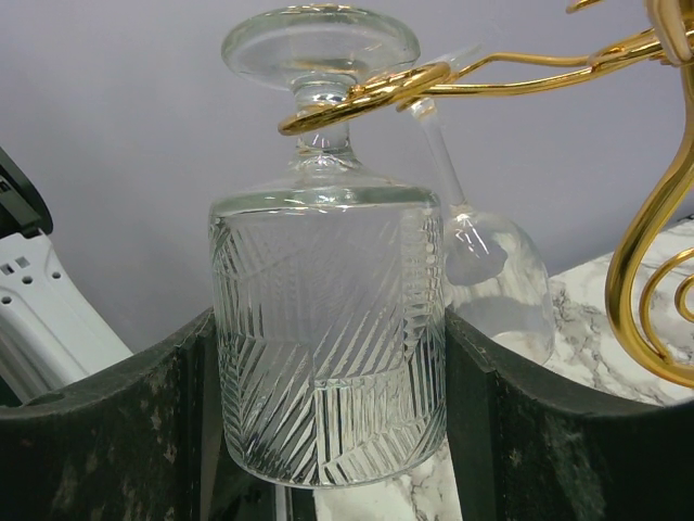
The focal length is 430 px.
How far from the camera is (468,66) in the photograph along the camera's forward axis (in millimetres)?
547

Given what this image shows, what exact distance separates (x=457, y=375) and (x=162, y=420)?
0.075 metres

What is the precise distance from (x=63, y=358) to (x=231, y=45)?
0.911 feet

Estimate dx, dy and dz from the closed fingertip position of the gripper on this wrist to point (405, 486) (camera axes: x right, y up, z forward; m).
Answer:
(0.056, -0.186, 0.239)

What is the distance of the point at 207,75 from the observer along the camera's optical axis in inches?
19.87

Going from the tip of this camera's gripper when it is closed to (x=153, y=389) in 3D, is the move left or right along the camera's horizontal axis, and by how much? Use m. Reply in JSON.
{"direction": "left", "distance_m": 0.035}

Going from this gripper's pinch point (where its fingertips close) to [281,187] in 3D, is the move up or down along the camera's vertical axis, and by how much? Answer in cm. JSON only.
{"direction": "up", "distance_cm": 3.9}

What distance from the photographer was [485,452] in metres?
0.093

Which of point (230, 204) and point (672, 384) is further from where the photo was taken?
point (672, 384)

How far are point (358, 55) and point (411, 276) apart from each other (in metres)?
0.060

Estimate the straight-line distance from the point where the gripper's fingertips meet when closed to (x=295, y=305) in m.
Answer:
0.047

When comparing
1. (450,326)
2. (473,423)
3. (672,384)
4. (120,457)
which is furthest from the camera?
(672,384)

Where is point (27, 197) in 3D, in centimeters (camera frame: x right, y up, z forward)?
(-24.9, 5.1, 32.4)

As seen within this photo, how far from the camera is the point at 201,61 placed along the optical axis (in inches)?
19.65

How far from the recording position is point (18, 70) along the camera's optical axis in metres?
0.467

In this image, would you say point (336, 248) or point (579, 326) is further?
point (579, 326)

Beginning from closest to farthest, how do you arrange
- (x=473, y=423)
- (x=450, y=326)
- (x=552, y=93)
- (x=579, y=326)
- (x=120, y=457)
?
(x=120, y=457) → (x=473, y=423) → (x=450, y=326) → (x=579, y=326) → (x=552, y=93)

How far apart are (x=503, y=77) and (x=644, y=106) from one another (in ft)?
0.771

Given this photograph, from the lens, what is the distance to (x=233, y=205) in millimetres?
107

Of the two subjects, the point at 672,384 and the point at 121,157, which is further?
the point at 121,157

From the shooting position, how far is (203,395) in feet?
0.379

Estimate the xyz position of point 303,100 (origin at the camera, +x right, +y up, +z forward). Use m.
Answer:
(-0.013, 0.046, 0.119)

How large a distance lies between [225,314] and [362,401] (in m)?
0.043

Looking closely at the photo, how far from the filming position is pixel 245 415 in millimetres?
111

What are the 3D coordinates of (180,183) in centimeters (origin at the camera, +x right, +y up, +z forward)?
(-21.5, 10.1, 53.6)

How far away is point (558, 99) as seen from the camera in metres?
0.594
